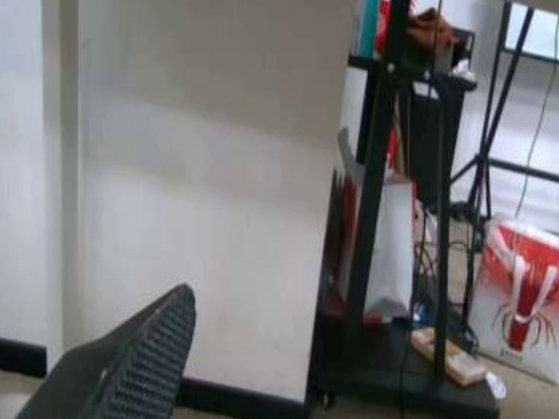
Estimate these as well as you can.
Does point 503,229 appear deeper in the image than point 63,185?
Yes.
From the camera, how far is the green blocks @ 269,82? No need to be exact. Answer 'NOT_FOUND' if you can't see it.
NOT_FOUND
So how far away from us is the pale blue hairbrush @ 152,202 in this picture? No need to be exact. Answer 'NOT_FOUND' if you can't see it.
NOT_FOUND
Depth to point 55,10, please. No need to be exact.
It's roughly 0.75 m from the lens.
Give a pixel on a red-and-white paper bag, and its distance along the optical axis in m. Answer 'NOT_FOUND' if you can't see it.
533,296, 1.24 m
